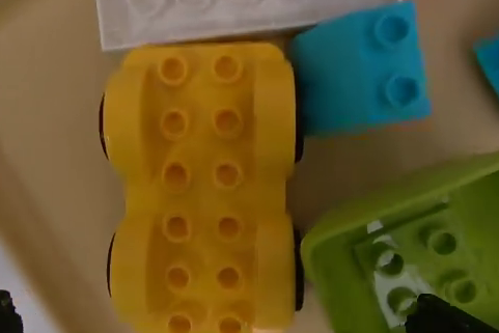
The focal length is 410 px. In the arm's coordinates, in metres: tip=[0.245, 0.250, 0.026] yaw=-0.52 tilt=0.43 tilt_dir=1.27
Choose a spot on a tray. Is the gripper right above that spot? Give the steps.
Tray: pixel (26, 52)
Where the gripper would land: (222, 274)
Offset right in the image ~ -0.075 m
Offset up in the image ~ 0.077 m
Image right, in the arm's axes = (cos(yaw), sin(yaw)) = (cos(-0.52), sin(-0.52)) = (0.868, -0.497)
Image up, in the arm's axes = (-sin(yaw), cos(yaw)) = (0.497, 0.868)
Move = offset right * image right + offset up * image up = -0.075 * (0.868, -0.497) + 0.077 * (0.497, 0.868) = (-0.027, 0.104) m
Goal = tip + move = (0.245, 0.250) + (-0.027, 0.104) = (0.218, 0.354) m
Length of the move = sqrt((-0.027)**2 + 0.104**2) = 0.107 m
Lined up (within 0.02 m)? 0.107 >= 0.02, so no
